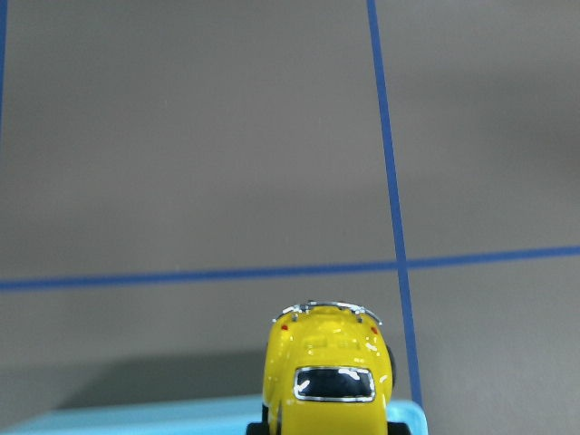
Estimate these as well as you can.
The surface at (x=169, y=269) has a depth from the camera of 16 inches.
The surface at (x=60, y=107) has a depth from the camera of 17 inches.
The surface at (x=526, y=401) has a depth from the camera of 16 inches.
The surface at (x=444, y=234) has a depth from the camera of 17 inches.
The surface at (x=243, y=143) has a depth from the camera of 17 inches.
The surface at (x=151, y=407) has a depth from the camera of 15 inches.
